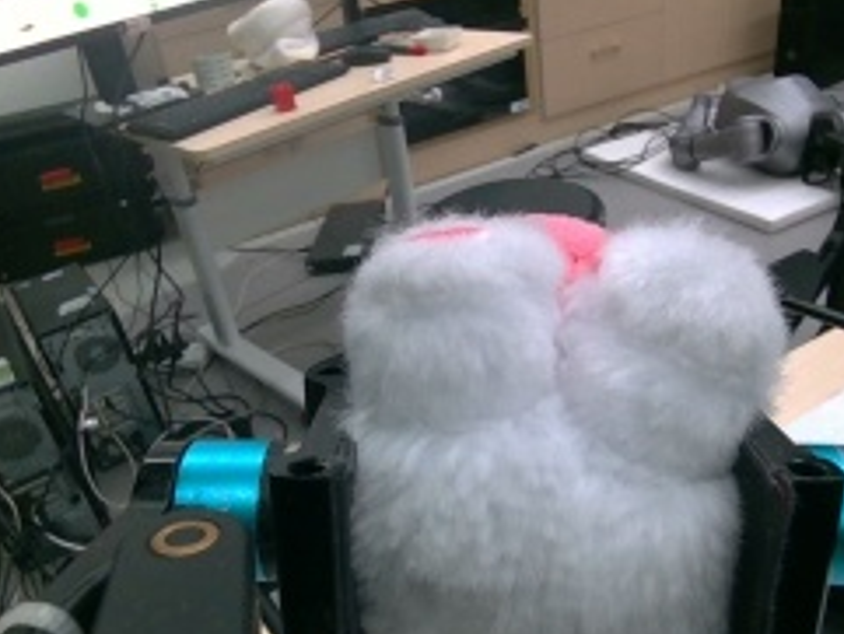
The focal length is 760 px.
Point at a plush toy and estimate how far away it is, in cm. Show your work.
Position in the image: (555, 481)
Opposite edges: (343, 419), (737, 503)
Span in pixels = √((737 − 343)² + (503 − 419)²) = 403 px
Real span ≈ 4.3 cm
Distance from the camera = focal length × real span ÷ span in pixels = 760 × 4.3 ÷ 403 = 8.1 cm
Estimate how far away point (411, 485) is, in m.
0.077
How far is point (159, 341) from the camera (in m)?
1.913
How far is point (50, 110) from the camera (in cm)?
225.6
